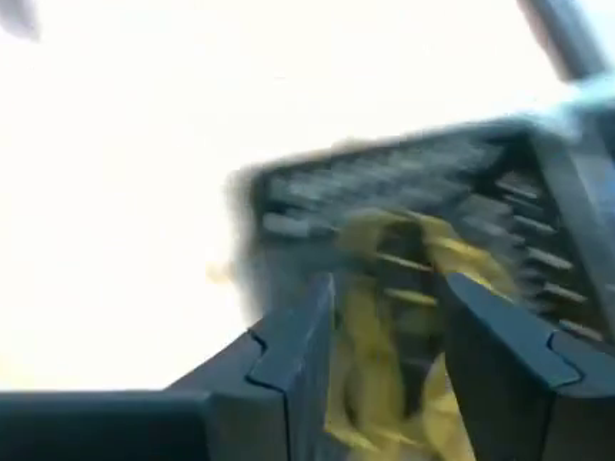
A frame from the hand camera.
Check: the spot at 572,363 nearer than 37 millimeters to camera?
No.

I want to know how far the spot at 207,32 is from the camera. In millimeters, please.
373 millimeters.

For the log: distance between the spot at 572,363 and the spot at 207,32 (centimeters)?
37.6 centimeters.

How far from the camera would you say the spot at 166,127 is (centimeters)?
35.0 centimeters.

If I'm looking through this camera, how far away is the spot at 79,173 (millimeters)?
333 millimeters.

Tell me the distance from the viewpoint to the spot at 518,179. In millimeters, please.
165 millimeters.

